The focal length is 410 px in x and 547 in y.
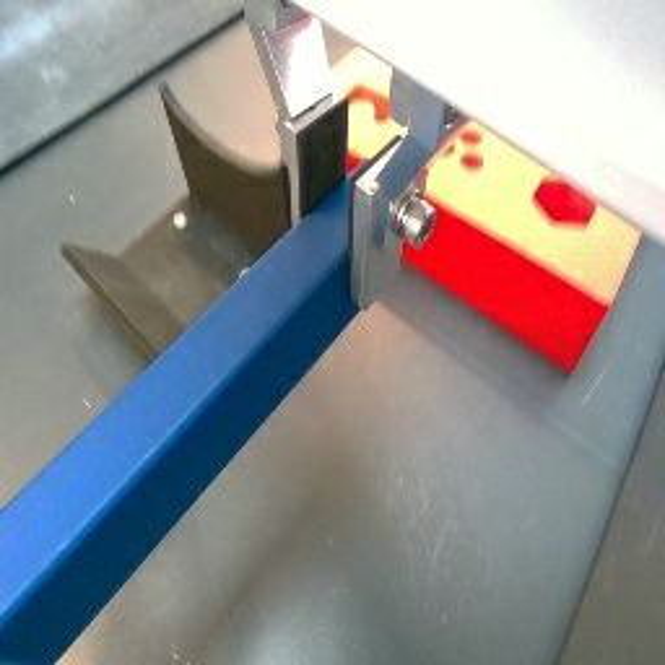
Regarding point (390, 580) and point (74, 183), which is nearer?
point (390, 580)

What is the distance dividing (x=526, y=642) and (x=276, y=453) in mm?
139

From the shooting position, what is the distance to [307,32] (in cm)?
12.4

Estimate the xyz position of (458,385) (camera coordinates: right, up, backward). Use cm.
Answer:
(8.0, -2.4, -24.3)

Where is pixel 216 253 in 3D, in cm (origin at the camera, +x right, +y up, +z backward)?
(-8.0, 4.4, -29.8)

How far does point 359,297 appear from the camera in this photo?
0.447 ft

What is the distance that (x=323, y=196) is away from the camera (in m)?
0.150

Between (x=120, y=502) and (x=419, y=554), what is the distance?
148 millimetres

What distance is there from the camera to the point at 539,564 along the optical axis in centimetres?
19.5

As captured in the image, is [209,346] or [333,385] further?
[333,385]

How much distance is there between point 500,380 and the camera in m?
0.242

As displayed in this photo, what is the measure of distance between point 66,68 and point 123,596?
0.387m

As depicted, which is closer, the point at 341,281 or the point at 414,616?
the point at 341,281

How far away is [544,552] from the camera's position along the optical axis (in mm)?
197

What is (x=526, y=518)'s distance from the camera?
8.08 inches

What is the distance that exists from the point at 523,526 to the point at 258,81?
1.266ft

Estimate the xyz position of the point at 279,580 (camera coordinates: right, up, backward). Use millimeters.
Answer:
(-23, -92, -200)

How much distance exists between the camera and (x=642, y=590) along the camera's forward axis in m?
0.166

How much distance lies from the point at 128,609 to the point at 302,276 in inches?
6.34

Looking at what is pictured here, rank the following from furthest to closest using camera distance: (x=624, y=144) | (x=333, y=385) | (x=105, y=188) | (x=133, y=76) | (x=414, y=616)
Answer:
(x=133, y=76), (x=105, y=188), (x=333, y=385), (x=414, y=616), (x=624, y=144)

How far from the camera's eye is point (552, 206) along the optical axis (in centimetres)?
25.3

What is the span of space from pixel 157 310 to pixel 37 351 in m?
0.090

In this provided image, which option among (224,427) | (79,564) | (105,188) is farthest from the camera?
(105,188)
